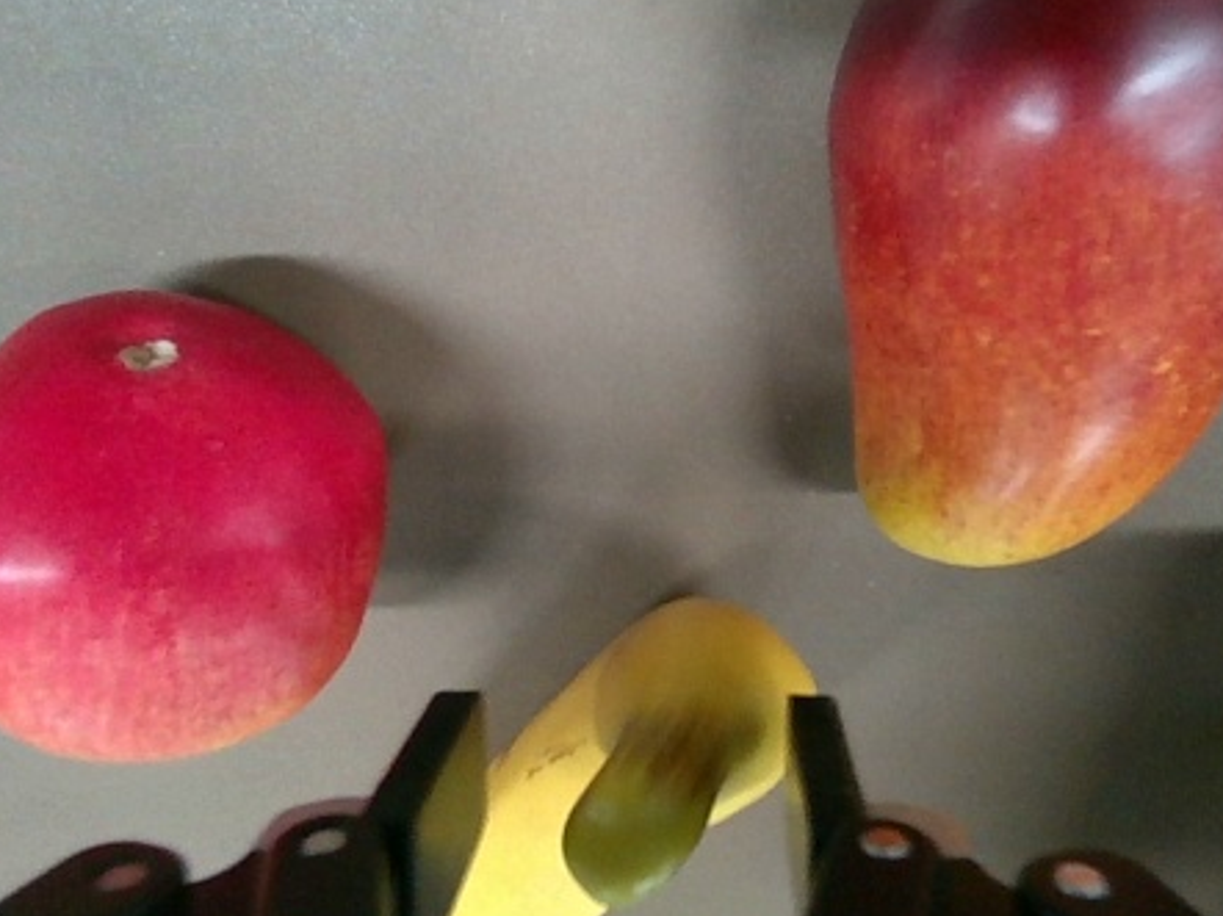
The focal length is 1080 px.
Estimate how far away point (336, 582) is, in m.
0.175
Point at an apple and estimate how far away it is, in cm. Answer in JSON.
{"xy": [145, 516], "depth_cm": 15.5}
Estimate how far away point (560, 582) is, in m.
0.234
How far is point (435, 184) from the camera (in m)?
0.199
